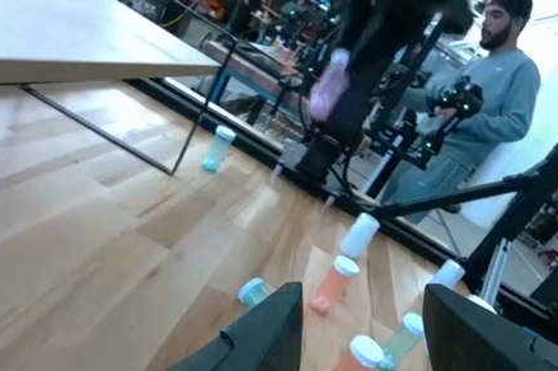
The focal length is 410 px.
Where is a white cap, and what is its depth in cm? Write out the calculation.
Location: (369, 353)
Edges: (354, 338), (378, 362)
Size in pixels = sqrt((378 - 354)**2 + (362 - 338)**2) = 34 px
Real size ~ 2.5 cm
Distance from the camera = focal length * real size / size in pixels = 410 * 2.5 / 34 = 30.1 cm
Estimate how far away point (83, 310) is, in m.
0.280
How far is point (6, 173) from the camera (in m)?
0.350
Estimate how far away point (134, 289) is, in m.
0.321
